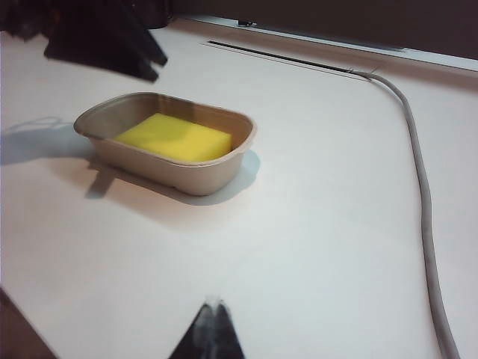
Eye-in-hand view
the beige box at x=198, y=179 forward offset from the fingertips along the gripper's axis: 195 millimetres
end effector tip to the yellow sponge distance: 287 millimetres
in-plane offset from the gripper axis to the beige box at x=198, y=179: left: 35 millimetres; down: 77 millimetres
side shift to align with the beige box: left: 35 millimetres
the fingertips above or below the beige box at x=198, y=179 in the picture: below
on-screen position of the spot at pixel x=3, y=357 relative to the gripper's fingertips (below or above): below
